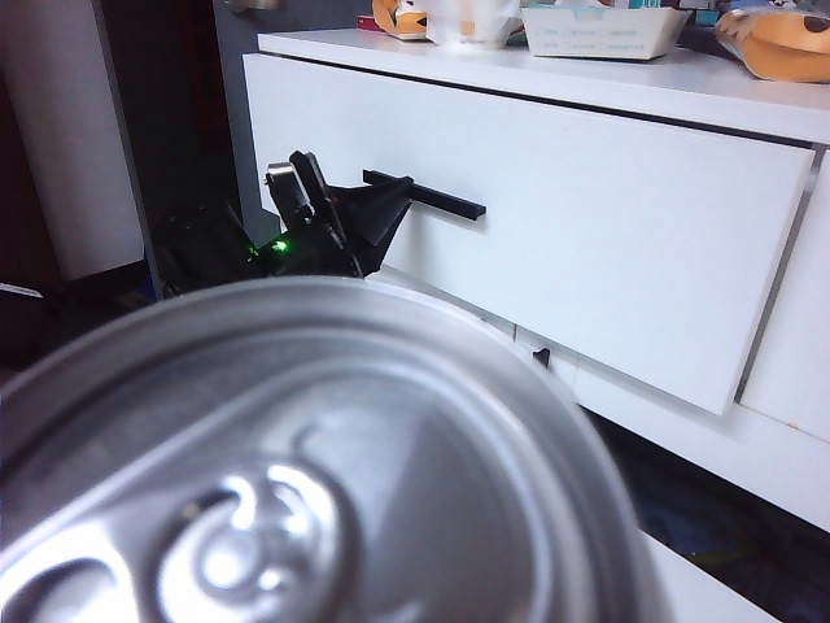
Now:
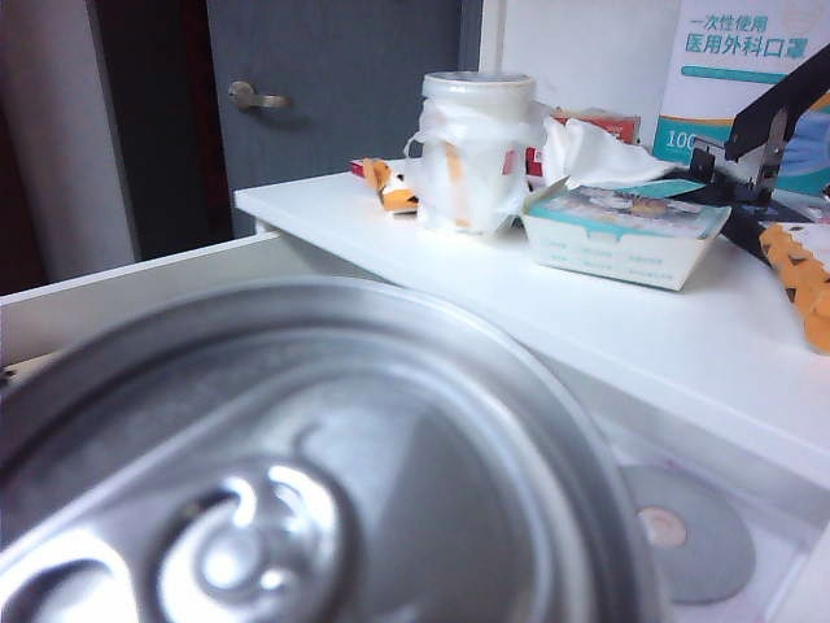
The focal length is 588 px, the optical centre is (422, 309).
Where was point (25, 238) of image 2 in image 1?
[19, 165]
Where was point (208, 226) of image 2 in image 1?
[200, 152]
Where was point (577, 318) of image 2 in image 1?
[569, 71]
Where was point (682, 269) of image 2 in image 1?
[651, 36]
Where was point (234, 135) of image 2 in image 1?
[229, 40]
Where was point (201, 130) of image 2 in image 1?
[189, 52]
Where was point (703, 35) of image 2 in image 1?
out of view
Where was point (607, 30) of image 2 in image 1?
out of view
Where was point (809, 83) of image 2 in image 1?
out of view
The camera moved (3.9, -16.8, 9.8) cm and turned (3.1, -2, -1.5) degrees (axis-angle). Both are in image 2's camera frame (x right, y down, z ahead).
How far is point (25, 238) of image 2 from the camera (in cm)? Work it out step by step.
Same point in image 1: (19, 165)
Lens distortion: small
Without the rotation = (19, 165) rotated by (-3.1, 2, 1.5) degrees = (56, 191)
Shift in y = 191 - 238 = -47 px
Pixels from centre = 191 - 309 = -118 px
Depth = (focal length * move down - pixels from centre * move ahead) / shift = (588 * (-16.8) - (-118) * 9.8) / (-47) = (-9878.4 - (-1156.4)) / (-47) = -8722 / (-47) = 185.6 cm
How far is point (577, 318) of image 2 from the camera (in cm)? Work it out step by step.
Same point in image 1: (569, 71)
Lens distortion: small
Without the rotation = (569, 71) rotated by (-3.1, 2, 1.5) degrees = (594, 109)
Shift in y = 109 - 318 = -209 px
Pixels from centre = 109 - 309 = -200 px
Depth = (focal length * move down - pixels from centre * move ahead) / shift = (588 * (-16.8) - (-200) * 9.8) / (-209) = (-9878.4 - (-1960)) / (-209) = -7918.4 / (-209) = 37.9 cm
